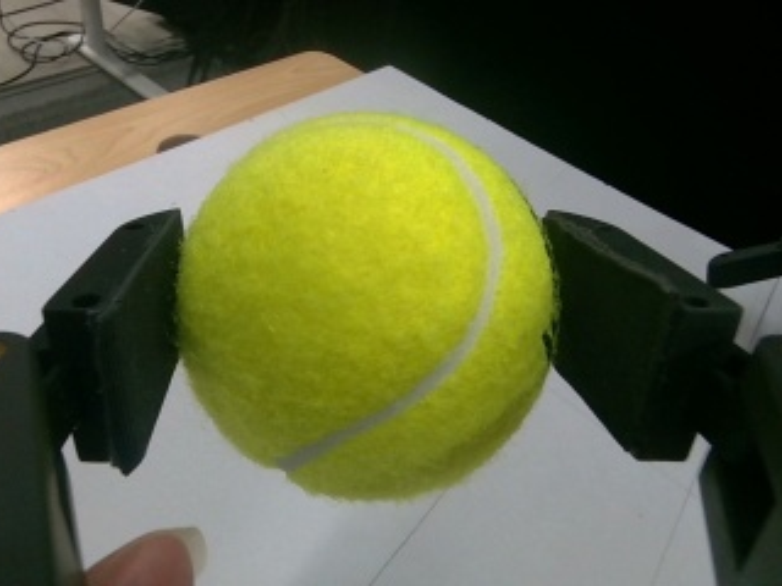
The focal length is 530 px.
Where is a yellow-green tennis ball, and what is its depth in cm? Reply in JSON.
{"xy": [367, 279], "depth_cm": 7.9}
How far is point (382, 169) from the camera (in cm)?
8.4
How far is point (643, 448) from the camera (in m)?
0.08
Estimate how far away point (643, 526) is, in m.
0.25
